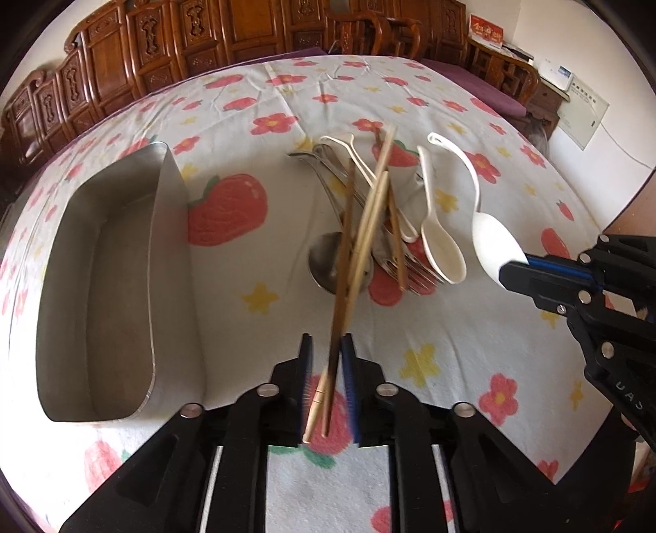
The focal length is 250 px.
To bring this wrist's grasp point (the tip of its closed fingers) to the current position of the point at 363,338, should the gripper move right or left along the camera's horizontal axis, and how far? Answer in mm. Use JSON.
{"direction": "right", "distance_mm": 21}

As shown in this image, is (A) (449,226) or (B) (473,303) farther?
(A) (449,226)

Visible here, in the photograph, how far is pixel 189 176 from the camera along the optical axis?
20.7cm

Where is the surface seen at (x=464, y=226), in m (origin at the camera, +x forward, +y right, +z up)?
(0.183, 0.113, 0.044)

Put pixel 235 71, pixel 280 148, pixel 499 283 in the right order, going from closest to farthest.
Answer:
pixel 499 283, pixel 280 148, pixel 235 71

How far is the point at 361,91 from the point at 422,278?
0.316 metres

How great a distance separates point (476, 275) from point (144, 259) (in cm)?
25.7

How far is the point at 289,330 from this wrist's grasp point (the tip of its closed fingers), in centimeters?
2.6

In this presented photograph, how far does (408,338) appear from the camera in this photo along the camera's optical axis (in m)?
0.143

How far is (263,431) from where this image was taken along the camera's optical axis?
0.212 feet

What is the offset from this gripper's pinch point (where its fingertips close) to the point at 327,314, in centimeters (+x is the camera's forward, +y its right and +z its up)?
(1.8, 0.0, 1.4)

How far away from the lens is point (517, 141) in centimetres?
27.9

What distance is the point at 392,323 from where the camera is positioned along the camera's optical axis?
14.7cm

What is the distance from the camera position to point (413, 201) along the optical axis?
7.60 inches

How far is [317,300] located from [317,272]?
18 millimetres

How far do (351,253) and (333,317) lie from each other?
0.149ft

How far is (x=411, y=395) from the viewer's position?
0.244 ft

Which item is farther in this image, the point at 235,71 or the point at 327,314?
the point at 235,71

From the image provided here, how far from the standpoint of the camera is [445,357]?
13.7cm

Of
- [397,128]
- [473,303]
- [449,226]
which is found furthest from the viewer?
[397,128]

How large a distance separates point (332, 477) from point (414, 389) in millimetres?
69

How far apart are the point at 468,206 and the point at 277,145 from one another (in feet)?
0.632

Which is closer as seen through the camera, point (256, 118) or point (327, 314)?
point (327, 314)

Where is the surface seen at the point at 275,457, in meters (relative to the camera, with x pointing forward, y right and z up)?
(0.110, -0.028, -0.097)

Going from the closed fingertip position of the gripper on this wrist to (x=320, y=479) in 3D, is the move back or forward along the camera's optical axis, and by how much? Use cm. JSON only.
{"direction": "back", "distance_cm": 2.6}

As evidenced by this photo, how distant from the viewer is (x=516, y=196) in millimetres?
209

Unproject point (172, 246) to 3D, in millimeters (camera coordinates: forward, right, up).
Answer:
(134, -96, 20)
